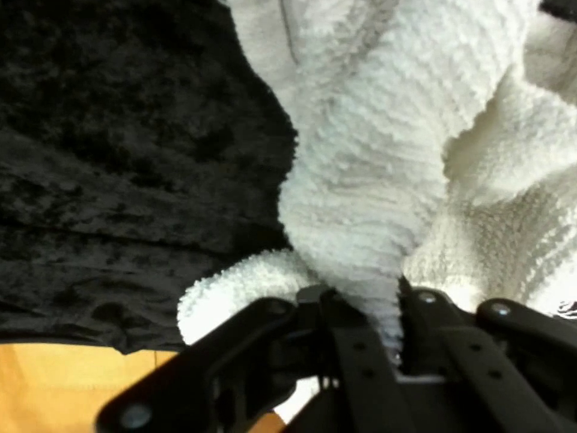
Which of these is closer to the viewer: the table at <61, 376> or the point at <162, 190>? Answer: the point at <162, 190>
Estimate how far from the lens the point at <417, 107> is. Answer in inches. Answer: around 4.4 inches
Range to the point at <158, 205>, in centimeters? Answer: around 18.4 centimeters
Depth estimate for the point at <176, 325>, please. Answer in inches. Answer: around 9.0 inches
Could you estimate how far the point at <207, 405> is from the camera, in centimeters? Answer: around 9.0 centimeters
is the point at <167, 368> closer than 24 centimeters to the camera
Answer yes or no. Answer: yes
